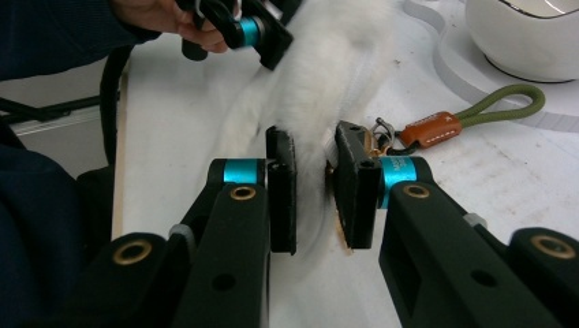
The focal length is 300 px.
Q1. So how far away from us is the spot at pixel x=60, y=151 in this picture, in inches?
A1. 42.1

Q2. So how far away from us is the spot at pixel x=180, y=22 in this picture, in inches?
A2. 9.0

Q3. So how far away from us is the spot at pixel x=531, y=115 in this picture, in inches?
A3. 8.5

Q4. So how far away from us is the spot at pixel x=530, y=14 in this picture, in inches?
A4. 7.5

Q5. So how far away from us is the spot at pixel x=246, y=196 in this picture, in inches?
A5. 2.9

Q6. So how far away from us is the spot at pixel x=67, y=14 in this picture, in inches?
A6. 8.5

